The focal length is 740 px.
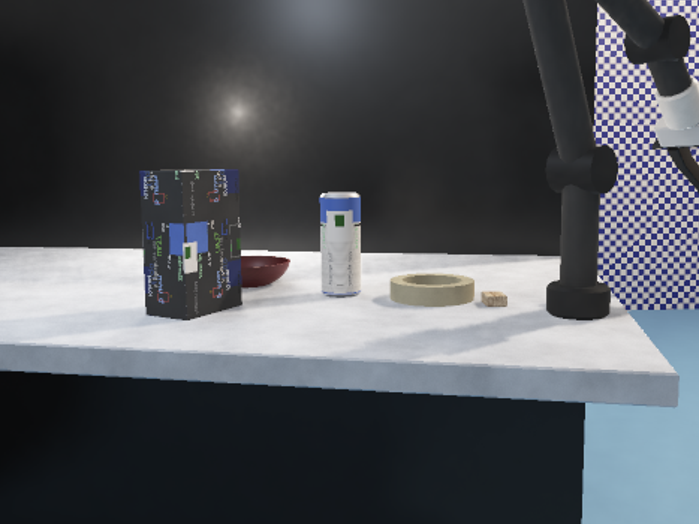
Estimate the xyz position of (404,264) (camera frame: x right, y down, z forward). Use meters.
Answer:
(0.093, 0.003, 1.242)

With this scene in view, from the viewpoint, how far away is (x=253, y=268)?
39.28 inches

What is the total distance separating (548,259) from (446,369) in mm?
682

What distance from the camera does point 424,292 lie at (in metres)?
0.89

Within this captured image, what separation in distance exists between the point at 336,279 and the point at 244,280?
13.9 cm

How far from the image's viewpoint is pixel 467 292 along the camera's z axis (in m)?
0.91

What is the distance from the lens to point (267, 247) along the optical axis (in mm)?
1430

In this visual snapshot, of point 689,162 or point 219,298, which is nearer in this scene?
point 219,298

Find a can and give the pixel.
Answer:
(340, 244)

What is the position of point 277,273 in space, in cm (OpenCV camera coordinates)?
(-10.0, 1.5, 102.4)

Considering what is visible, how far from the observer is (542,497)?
139.2cm

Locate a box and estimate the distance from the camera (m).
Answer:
(190, 241), 0.825 m

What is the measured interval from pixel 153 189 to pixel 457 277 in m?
0.40

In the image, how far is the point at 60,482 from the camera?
62.98 inches

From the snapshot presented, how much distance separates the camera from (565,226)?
0.82m

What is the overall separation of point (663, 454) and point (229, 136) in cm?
146.1

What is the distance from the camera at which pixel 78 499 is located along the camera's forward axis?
5.238 ft
